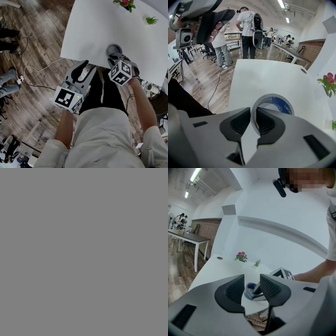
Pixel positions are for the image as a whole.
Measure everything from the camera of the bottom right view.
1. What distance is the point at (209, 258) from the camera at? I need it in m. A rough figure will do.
I'd estimate 0.41 m.
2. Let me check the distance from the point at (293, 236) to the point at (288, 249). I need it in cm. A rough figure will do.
I get 27 cm.
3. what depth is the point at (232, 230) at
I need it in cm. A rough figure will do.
Close to 96 cm.
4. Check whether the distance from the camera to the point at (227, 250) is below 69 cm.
No
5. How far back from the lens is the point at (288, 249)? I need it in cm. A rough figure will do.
That's 78 cm.
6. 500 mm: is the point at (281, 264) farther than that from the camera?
Yes
